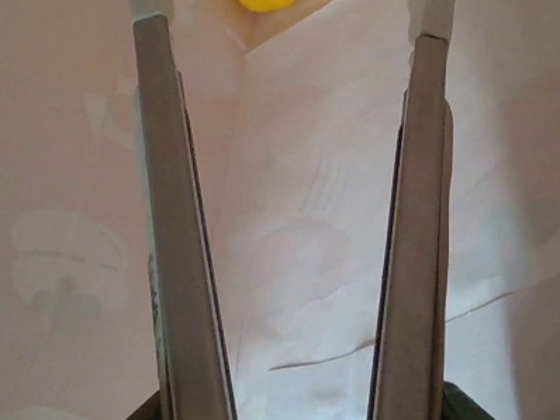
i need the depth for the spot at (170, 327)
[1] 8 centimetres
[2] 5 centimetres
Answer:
1
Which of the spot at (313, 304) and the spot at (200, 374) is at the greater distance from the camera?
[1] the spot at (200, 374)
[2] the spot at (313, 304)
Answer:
2
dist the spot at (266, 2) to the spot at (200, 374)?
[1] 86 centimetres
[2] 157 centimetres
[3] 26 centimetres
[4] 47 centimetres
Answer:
3
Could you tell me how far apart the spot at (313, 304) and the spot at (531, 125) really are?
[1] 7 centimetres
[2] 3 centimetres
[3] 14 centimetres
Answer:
3
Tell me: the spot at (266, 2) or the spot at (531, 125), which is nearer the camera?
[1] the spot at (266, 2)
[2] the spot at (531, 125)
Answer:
2
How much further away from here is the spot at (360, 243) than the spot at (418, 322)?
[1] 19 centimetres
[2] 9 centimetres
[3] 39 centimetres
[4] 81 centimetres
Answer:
1
